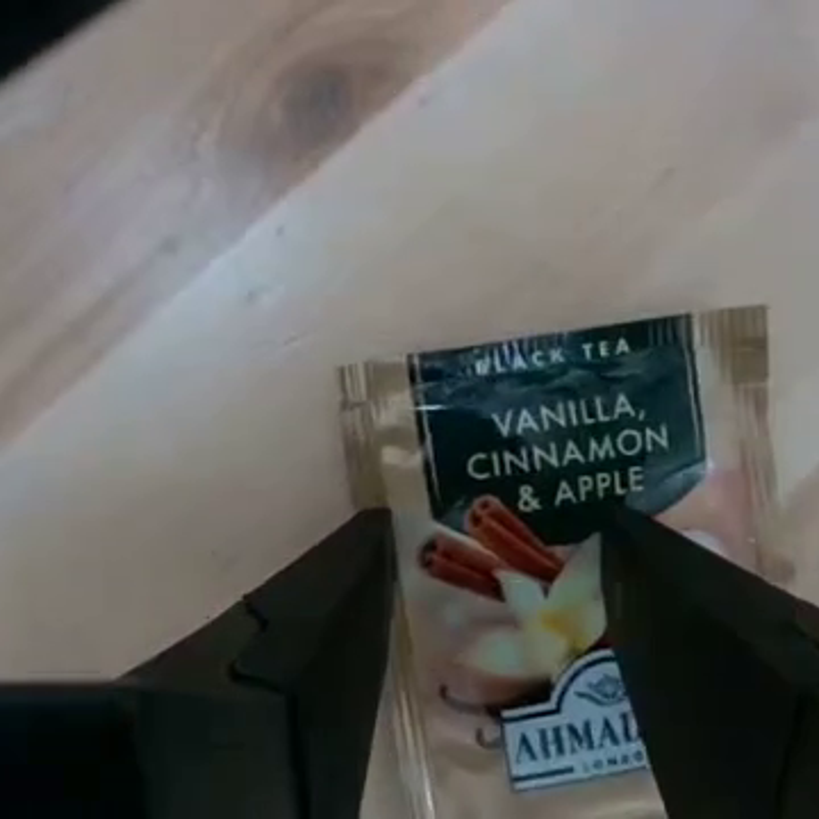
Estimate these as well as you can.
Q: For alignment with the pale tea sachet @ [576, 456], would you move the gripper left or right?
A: Right.
